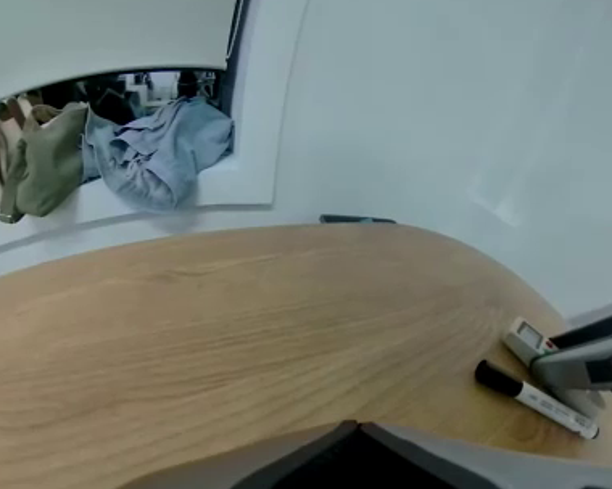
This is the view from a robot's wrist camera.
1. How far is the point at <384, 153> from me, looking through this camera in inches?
28.6
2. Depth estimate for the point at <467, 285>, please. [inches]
9.3
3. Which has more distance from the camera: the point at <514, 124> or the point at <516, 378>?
point at <514, 124>
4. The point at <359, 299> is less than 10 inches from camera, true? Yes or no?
yes
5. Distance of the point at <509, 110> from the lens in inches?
28.7
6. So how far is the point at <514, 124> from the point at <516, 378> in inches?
45.0
